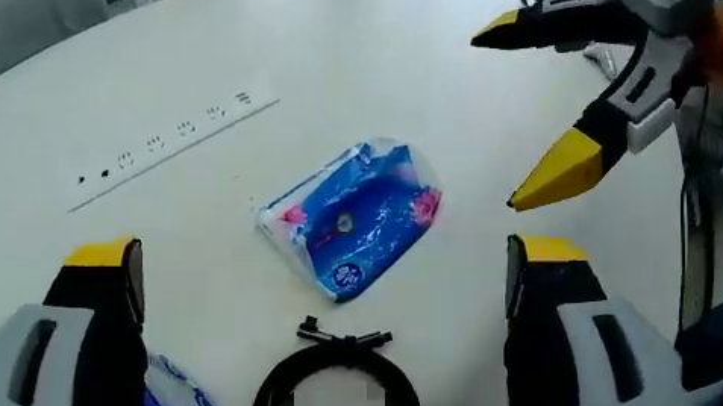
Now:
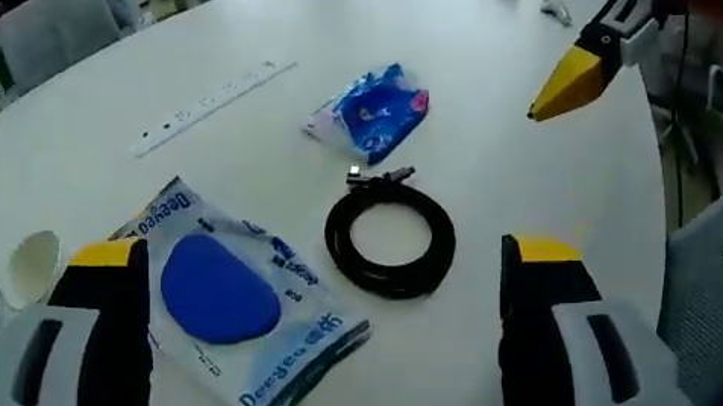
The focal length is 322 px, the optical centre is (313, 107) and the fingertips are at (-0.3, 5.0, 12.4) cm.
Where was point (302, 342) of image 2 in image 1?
out of view
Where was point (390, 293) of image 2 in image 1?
out of view
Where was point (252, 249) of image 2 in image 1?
[170, 391]
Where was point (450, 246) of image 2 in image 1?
out of view
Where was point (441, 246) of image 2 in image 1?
out of view
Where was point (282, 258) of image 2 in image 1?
out of view
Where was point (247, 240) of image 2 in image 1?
[166, 379]
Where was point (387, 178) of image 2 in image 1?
[351, 341]
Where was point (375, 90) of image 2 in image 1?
[365, 186]
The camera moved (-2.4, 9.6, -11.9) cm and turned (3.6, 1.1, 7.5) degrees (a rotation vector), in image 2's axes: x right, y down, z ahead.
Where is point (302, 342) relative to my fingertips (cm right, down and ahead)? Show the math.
Same point in image 1: out of view, so can't triangulate
Depth by eye: about 16.9 cm
Right of the camera: about -0.7 cm
Down from the camera: about 15.4 cm
Offset = (right, down, depth) - fingertips = (-0.7, 15.4, 16.9) - (-0.3, 5.0, 12.4) = (-0.4, 10.4, 4.5) cm
Between the fingers? no
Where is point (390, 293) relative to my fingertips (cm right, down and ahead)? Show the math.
Same point in image 1: out of view, so can't triangulate
Depth by eye: about 19.9 cm
Right of the camera: about 5.5 cm
Down from the camera: about 13.4 cm
Offset = (right, down, depth) - fingertips = (5.5, 13.4, 19.9) - (-0.3, 5.0, 12.4) = (5.8, 8.4, 7.5) cm
Between the fingers? no
